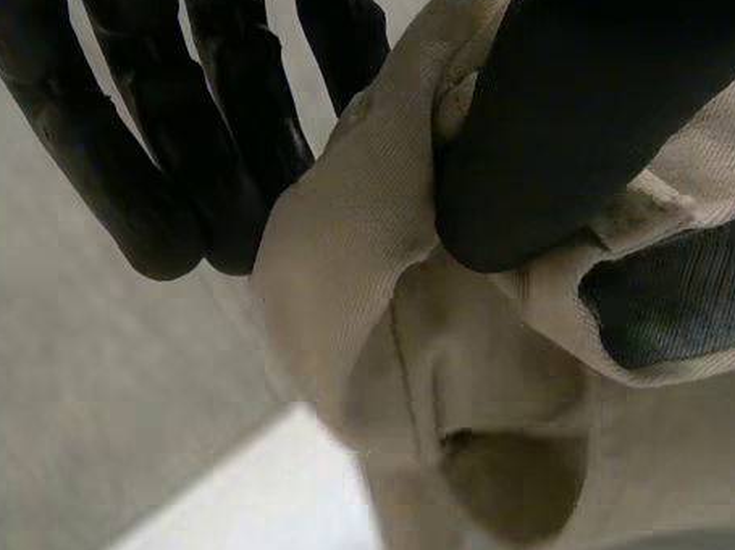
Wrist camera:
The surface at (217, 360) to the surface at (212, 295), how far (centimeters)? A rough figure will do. 7 cm
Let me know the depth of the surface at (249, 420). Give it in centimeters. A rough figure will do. 68 cm
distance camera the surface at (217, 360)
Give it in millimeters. 645 mm
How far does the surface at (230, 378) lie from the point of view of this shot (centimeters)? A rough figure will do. 65 cm
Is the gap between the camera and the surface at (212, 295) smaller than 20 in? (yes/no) no
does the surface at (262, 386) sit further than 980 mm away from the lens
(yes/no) no
